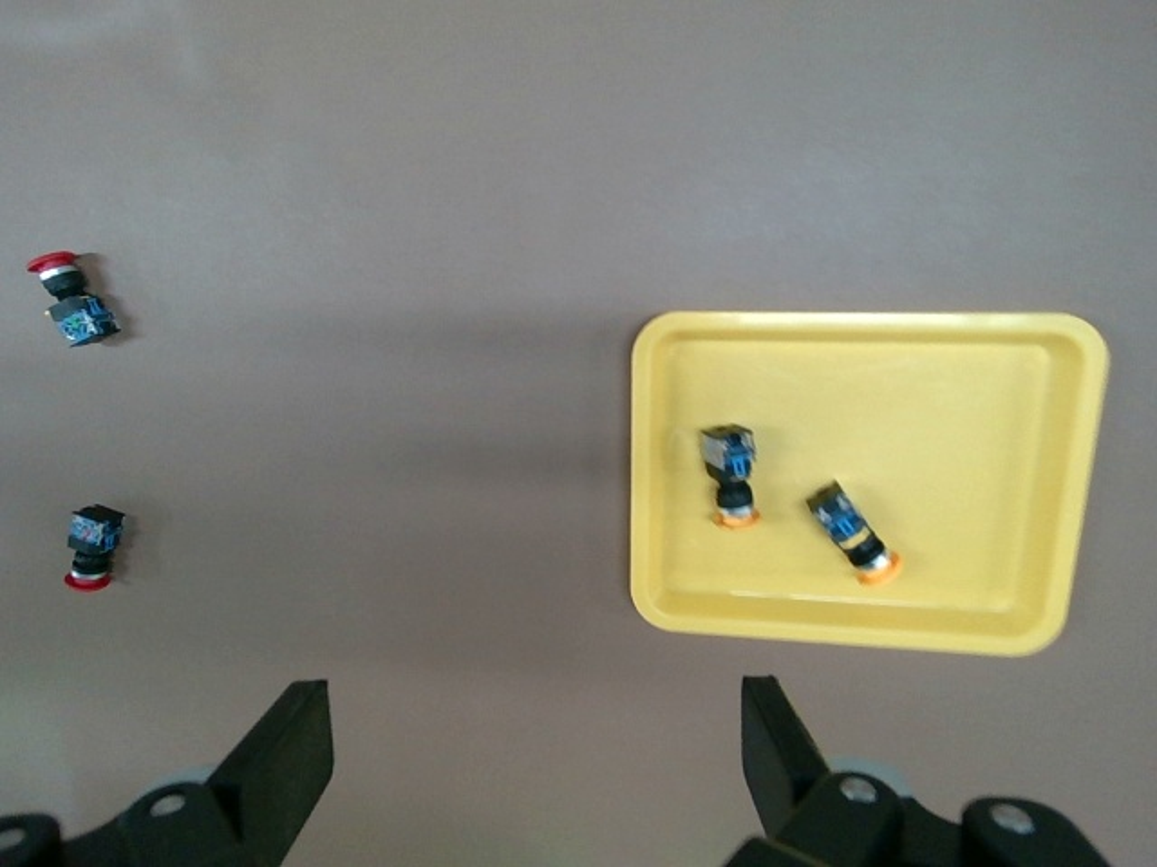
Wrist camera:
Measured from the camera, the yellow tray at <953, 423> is 53.4 centimetres away.
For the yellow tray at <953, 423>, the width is 33.3 centimetres.
